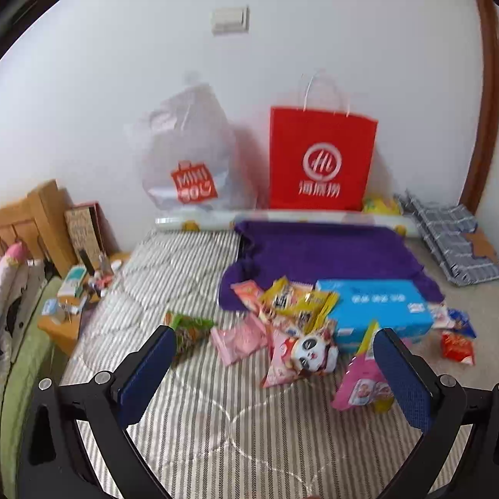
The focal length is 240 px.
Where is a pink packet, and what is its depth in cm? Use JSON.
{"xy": [238, 339], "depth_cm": 27.2}
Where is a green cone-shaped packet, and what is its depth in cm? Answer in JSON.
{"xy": [187, 332], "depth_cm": 25.9}
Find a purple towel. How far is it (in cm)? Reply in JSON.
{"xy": [329, 250], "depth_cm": 46.2}
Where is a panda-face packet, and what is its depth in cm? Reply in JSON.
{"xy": [309, 353], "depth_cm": 21.4}
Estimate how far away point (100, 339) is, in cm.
26.2
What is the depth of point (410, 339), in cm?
27.2
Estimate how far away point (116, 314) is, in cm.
30.3
